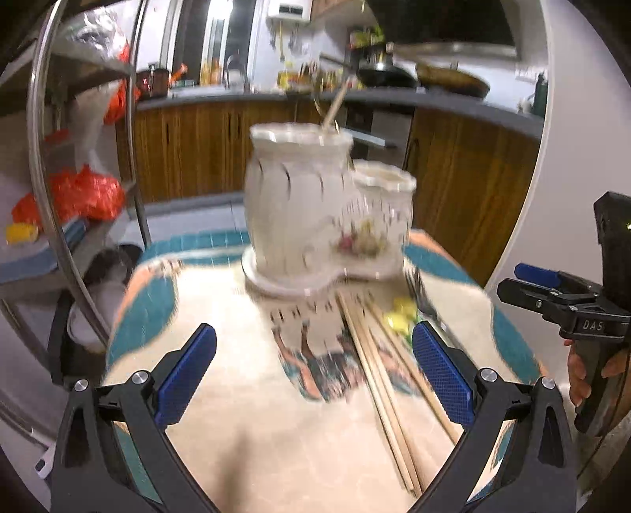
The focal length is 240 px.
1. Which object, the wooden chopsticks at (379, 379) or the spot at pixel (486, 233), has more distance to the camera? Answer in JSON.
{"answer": "spot at pixel (486, 233)"}
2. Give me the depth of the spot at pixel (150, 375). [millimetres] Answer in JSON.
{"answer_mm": 60}
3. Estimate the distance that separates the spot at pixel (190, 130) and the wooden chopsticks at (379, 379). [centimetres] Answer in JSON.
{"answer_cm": 160.0}
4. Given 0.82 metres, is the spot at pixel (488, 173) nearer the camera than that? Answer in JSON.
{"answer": true}
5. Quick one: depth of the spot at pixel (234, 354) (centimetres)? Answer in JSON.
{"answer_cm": 17.8}
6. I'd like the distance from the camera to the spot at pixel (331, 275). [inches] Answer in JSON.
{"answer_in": 9.4}
